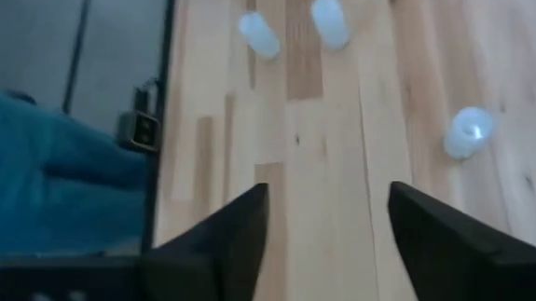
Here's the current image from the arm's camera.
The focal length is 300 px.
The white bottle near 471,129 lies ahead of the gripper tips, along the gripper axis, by 6 inches.
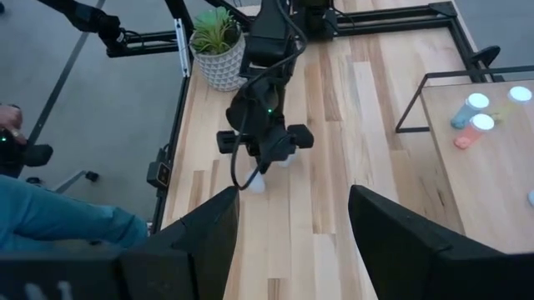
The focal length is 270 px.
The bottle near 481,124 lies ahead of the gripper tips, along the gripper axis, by 11 inches.
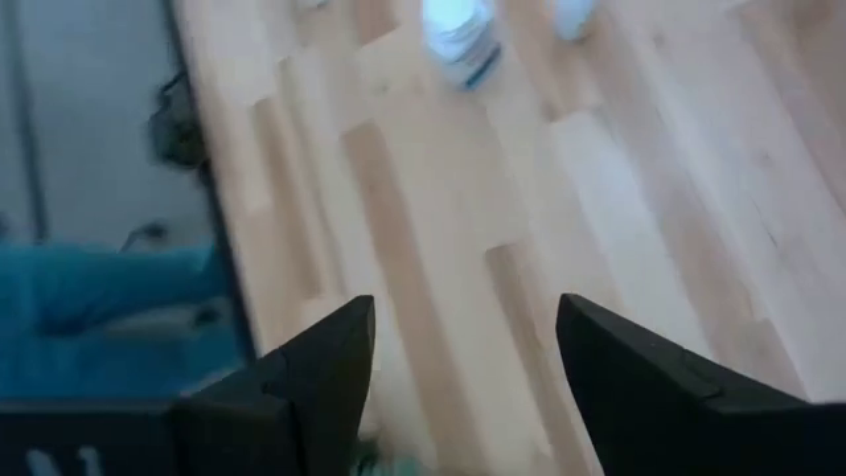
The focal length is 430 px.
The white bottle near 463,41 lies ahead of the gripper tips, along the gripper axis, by 10 inches.
